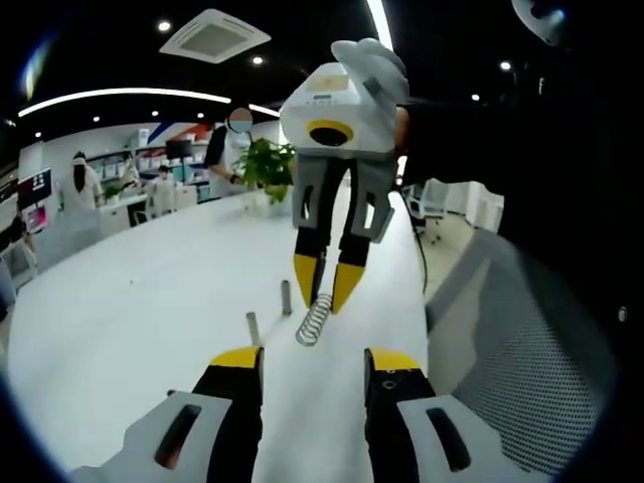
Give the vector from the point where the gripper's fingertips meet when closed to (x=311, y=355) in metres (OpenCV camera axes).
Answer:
(-0.013, 0.075, 0.126)

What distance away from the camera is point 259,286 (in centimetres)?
38.5

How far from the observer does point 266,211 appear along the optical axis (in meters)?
0.952

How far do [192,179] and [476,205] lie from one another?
20.661 ft

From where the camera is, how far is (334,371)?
0.717 ft

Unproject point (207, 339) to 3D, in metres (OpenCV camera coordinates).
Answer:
(-0.156, 0.127, 0.249)

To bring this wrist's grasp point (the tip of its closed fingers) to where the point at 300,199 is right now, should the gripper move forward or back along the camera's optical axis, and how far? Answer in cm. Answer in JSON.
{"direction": "forward", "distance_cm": 5.4}

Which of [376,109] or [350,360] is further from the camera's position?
[350,360]

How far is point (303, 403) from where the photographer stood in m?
0.178

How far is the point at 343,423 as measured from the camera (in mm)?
155

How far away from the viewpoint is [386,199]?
0.150m

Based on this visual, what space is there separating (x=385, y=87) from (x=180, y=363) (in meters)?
0.340

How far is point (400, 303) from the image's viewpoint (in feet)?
1.125

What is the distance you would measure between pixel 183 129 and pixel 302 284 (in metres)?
5.837

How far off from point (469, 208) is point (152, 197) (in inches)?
232.21

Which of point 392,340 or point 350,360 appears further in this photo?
point 392,340

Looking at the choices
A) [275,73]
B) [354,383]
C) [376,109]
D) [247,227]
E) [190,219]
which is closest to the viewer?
[376,109]

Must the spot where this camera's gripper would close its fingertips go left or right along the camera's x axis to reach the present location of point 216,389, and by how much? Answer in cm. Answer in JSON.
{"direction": "left", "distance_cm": 4.4}

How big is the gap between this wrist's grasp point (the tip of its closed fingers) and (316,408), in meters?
0.119

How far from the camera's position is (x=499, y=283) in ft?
0.665

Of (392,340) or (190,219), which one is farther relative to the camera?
(190,219)

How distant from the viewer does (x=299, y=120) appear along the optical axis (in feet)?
0.349

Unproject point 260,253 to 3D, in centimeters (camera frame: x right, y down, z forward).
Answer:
(-15.0, 1.1, 52.5)

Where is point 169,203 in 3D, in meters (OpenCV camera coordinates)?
(-1.986, -0.595, 2.275)

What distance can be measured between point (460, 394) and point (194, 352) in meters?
0.335

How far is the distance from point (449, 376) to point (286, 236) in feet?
1.814

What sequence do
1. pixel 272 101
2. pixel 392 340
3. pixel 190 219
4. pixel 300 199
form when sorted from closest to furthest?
1. pixel 300 199
2. pixel 392 340
3. pixel 190 219
4. pixel 272 101
